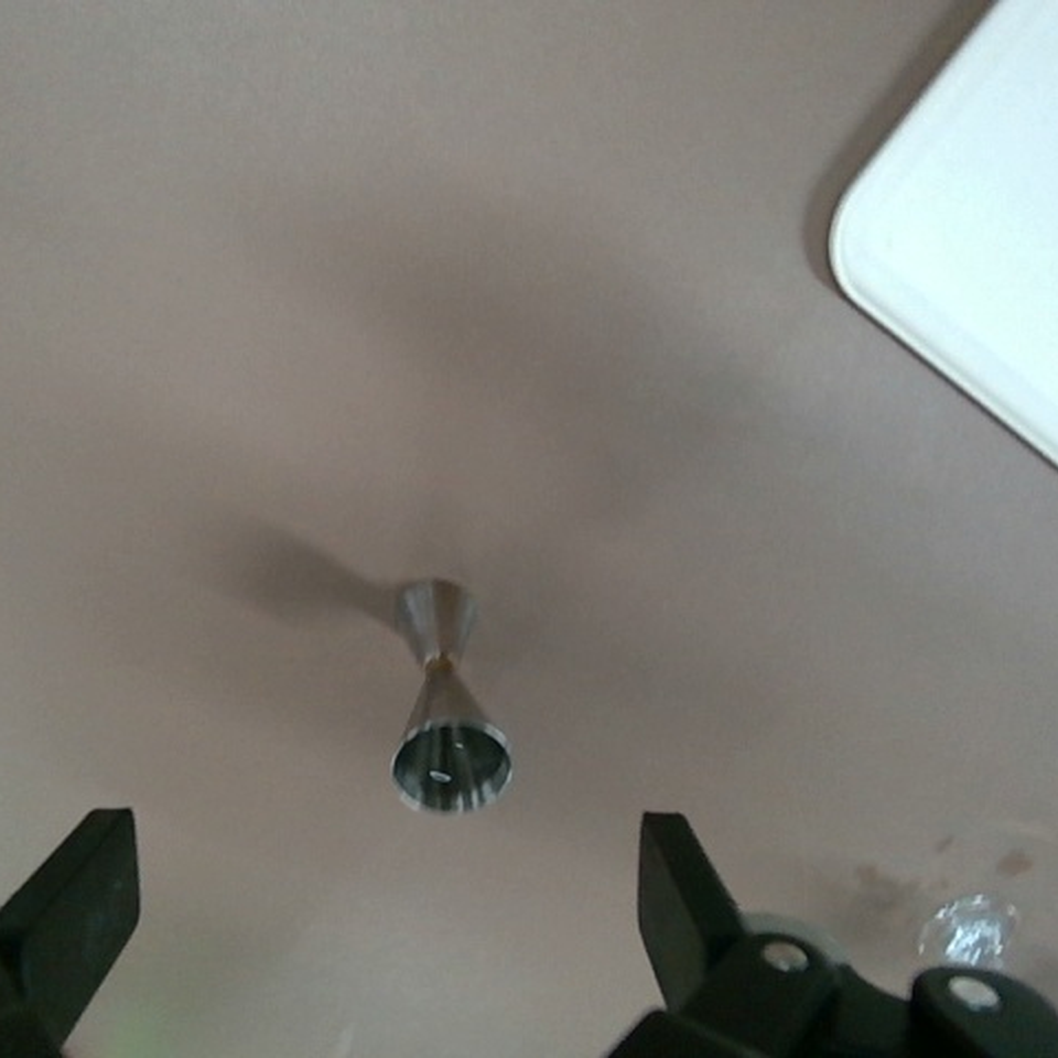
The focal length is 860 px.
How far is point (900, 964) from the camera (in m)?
0.581
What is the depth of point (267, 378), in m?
0.372
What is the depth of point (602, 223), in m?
0.353
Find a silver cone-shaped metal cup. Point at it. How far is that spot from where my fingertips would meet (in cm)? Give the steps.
Where the fingertips would meet: pixel (387, 861), depth ~ 16.4 cm
Silver cone-shaped metal cup: pixel (450, 765), depth ~ 33.8 cm
Ahead = object depth - fingertip depth = 33.8 - 16.4 = 17.4 cm
Right of the fingertips ~ 1.4 cm
Down from the fingertips ~ 2.8 cm
Total distance = sqrt(ahead**2 + right**2 + down**2) = sqrt(17.4**2 + 1.4**2 + 2.8**2) = 17.7 cm
